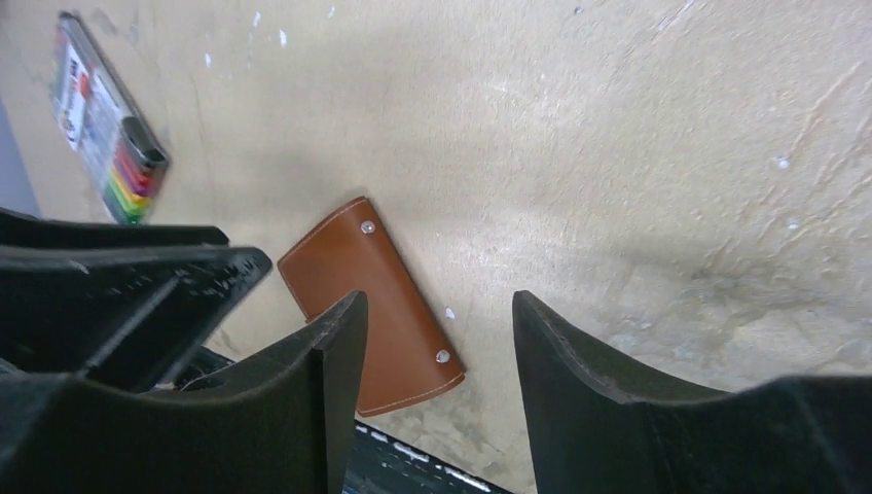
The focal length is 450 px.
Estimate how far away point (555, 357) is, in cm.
9.3
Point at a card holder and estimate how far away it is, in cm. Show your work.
Pixel: (343, 259)
Endpoints: (318, 224), (417, 401)
Apparent span = √((417 − 318)² + (401 − 224)²) = 203 px
Physical span ≈ 10.3 cm
Distance = focal length × physical span ÷ apparent span = 450 × 10.3 ÷ 203 = 22.8 cm
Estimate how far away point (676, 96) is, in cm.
14.2
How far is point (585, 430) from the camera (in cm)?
7.5
